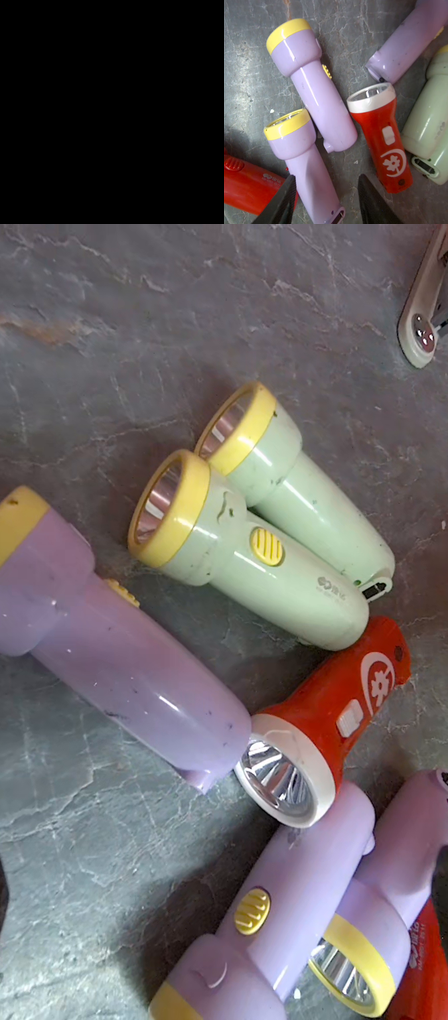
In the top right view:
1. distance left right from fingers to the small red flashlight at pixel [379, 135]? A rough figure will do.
Right 6 cm
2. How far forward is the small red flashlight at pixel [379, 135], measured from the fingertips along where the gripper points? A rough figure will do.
4 cm
